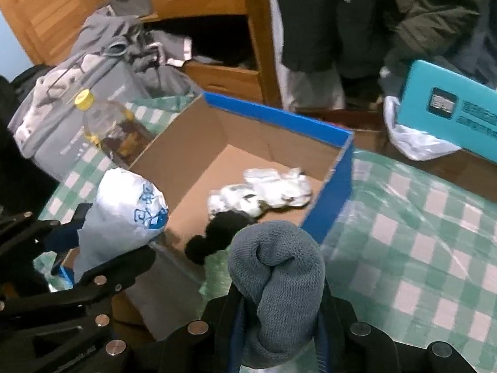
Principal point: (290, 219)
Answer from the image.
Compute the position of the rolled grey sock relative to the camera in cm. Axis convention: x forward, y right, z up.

(9.6, -0.1, -2.4)

